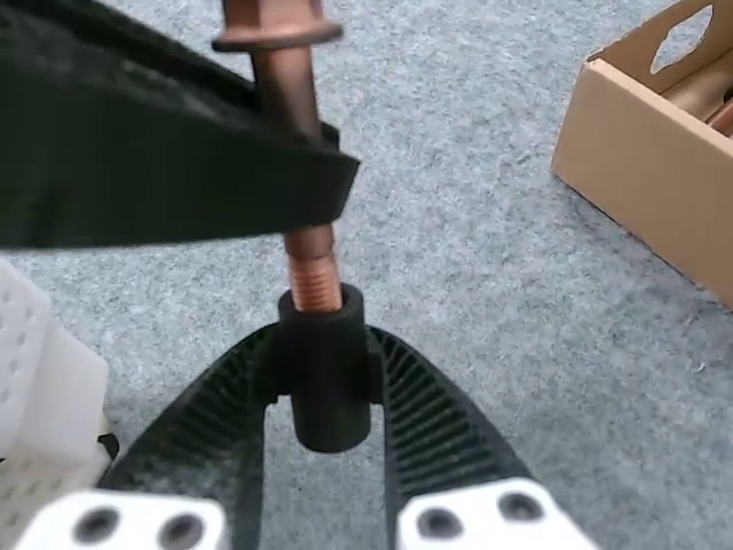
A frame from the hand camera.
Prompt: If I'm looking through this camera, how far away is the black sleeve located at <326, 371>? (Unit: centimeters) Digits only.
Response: 11.7

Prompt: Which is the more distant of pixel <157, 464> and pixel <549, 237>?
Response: pixel <549, 237>

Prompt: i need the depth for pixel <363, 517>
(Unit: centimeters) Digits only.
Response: 19.3

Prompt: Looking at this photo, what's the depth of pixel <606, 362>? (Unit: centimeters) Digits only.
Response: 21.5

